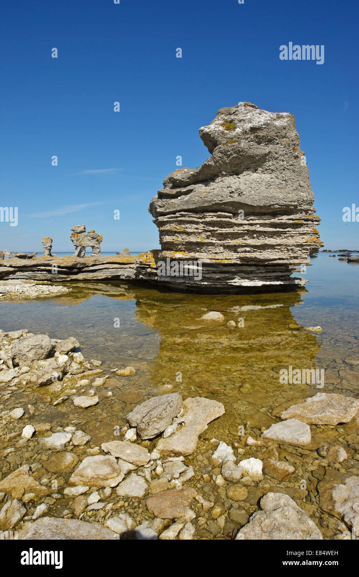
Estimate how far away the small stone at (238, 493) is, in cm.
313.3
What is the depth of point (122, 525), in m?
2.725
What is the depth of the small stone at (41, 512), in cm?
285.4
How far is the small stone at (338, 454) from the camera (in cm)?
369.3
